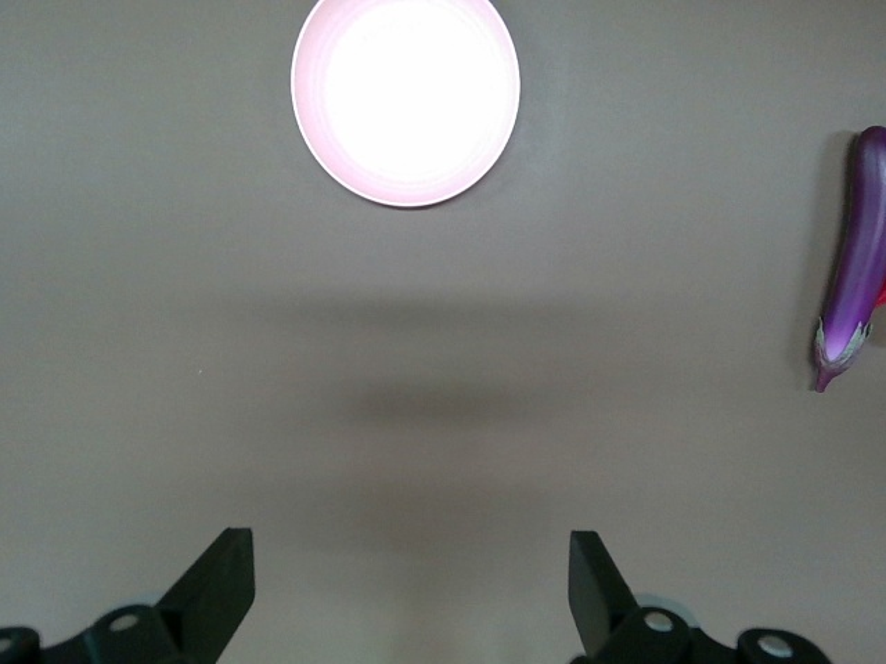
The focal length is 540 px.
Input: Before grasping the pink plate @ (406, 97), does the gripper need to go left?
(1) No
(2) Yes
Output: 2
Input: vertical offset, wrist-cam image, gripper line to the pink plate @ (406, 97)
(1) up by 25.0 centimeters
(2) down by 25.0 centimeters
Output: 1
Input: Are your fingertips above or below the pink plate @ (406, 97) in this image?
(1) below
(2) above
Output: 1
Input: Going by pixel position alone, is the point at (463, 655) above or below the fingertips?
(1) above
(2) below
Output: 2
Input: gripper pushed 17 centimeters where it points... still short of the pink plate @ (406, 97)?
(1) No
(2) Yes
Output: 2
